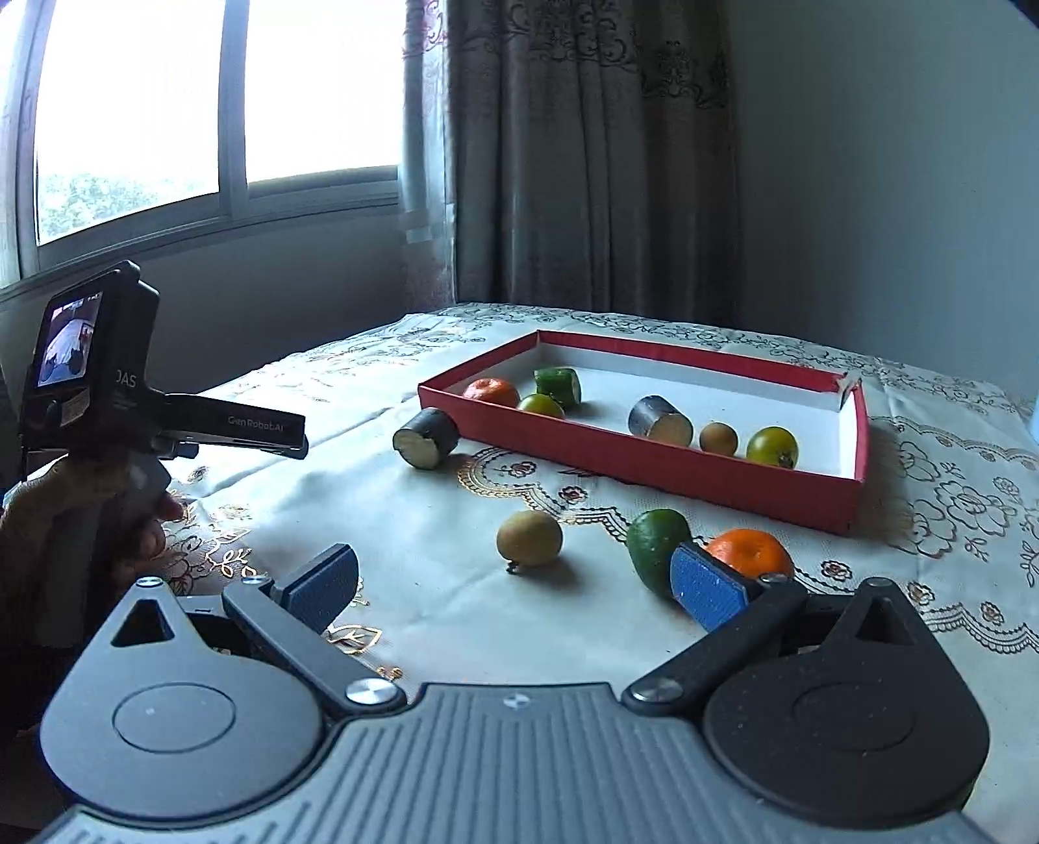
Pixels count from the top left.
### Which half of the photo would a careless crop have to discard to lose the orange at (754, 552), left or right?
Right

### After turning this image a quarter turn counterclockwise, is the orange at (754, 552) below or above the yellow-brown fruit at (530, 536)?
Above

